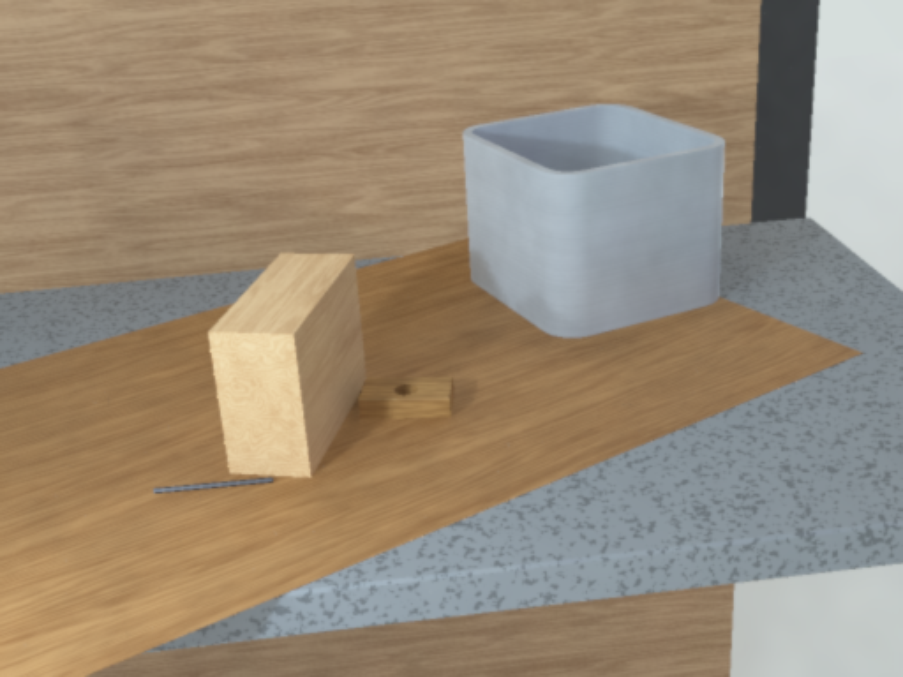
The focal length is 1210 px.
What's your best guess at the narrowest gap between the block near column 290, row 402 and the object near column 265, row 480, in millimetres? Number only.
6

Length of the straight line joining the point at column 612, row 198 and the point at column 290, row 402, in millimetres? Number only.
310

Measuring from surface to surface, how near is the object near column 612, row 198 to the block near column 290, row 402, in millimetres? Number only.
155

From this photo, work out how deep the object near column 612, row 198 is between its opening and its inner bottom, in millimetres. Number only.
125

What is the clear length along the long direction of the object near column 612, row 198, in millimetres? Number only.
165

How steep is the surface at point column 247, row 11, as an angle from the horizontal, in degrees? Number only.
90

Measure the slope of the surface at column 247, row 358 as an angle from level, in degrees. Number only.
90

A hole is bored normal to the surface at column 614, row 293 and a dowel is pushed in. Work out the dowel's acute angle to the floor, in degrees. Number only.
0

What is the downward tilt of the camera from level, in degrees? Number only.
24

